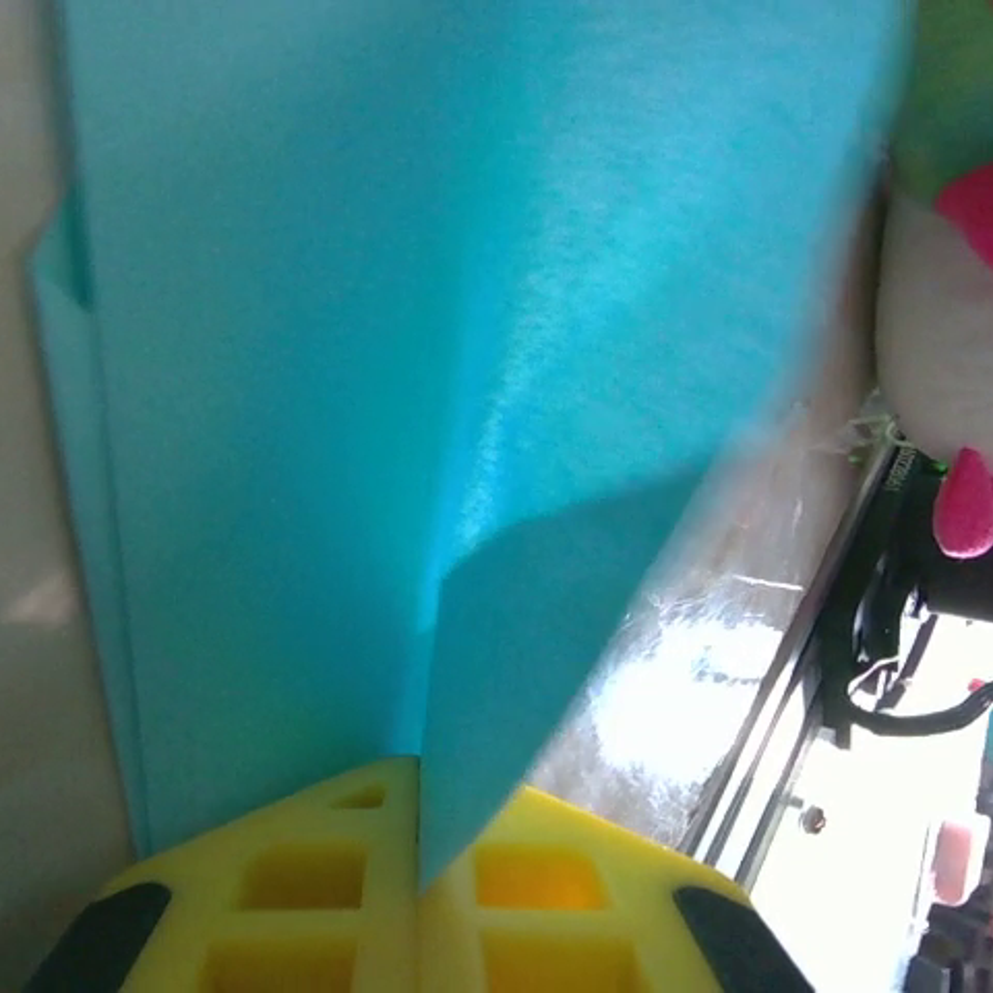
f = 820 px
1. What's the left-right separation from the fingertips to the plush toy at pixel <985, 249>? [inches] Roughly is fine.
6 in right
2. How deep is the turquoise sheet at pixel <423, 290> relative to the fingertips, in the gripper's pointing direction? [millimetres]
18 mm
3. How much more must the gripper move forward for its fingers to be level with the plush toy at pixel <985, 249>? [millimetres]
146 mm
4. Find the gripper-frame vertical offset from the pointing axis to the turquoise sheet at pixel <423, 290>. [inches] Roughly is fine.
2 in up
